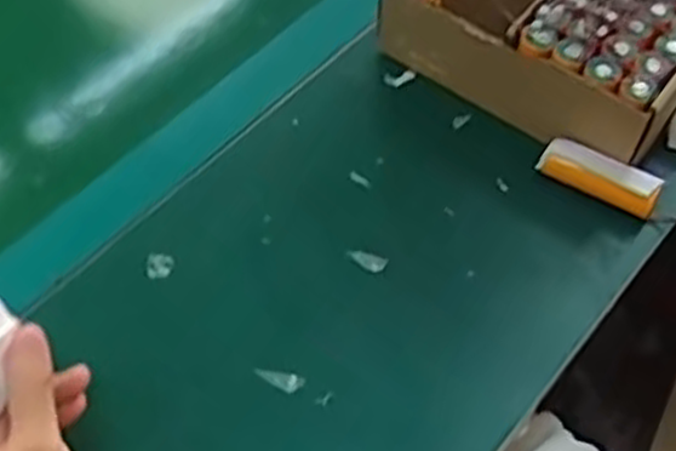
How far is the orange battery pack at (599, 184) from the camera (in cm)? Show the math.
Endpoints: (543, 151), (656, 202)
Physical size ≈ 7.7 cm
Apparent size = √((656 - 543)² + (202 - 151)²) = 124 px
Focal length ≈ 940 px
Distance from the camera = focal length · physical size / apparent size = 940 · 7.7 / 124 = 58.4 cm
